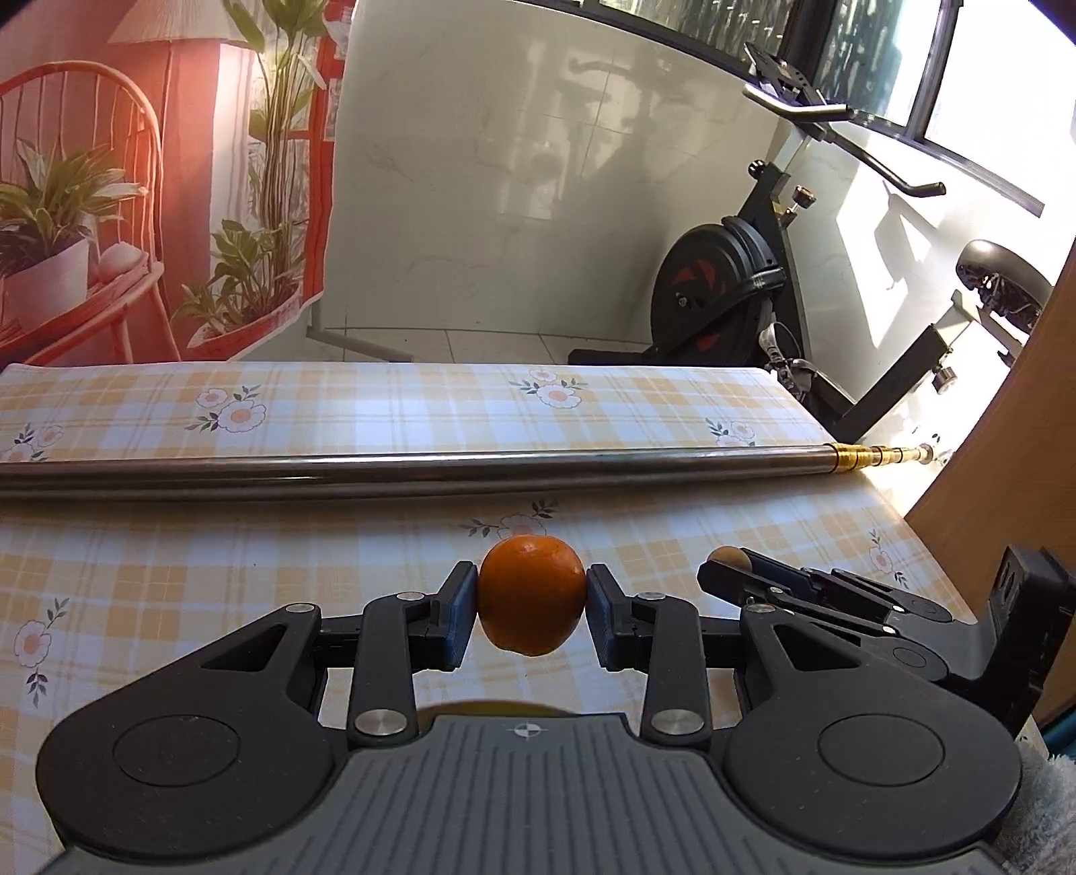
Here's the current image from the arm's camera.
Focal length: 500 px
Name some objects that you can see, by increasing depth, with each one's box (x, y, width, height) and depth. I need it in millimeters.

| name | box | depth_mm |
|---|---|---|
| metal pole | [0, 444, 933, 58] | 303 |
| green potted plant | [175, 0, 153, 360] | 833 |
| black exercise bike | [568, 43, 483, 399] | 1080 |
| metal pole | [306, 300, 109, 63] | 1152 |

